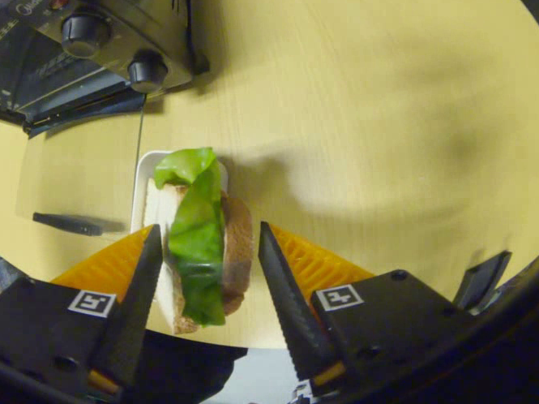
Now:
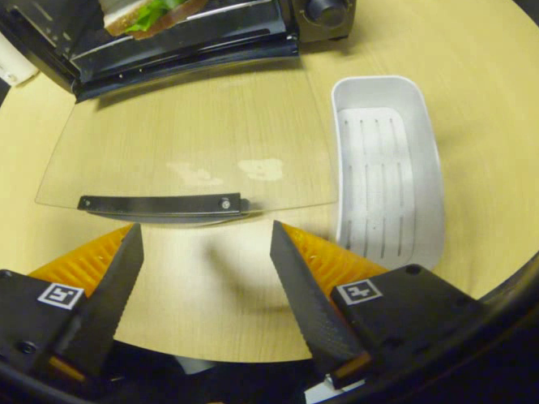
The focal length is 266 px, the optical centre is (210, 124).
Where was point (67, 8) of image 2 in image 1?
[0, 71]
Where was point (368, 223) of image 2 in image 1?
hidden
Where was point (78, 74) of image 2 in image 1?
[24, 117]
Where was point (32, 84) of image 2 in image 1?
hidden
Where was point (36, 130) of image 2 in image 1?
[16, 152]
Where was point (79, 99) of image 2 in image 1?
[31, 135]
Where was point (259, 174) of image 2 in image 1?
[123, 203]
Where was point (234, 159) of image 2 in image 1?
[112, 191]
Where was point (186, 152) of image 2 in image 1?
[89, 182]
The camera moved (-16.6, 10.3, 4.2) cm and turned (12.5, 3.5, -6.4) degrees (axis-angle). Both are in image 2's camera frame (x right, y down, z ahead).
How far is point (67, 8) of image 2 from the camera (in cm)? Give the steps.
Match in image 1: (0, 71)
Lens distortion: too large to triangulate
Estimated depth ~ 27.3 cm
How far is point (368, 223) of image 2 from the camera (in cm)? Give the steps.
Match in image 1: hidden, so can't triangulate
Estimated depth ~ 14.6 cm
